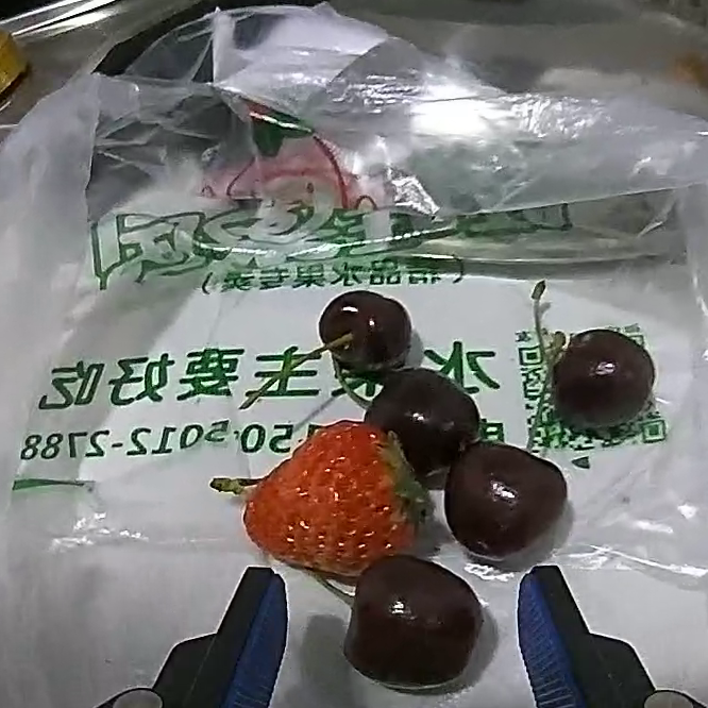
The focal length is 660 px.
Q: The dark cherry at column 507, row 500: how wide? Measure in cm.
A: 2.6
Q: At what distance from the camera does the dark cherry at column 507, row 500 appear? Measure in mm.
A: 140
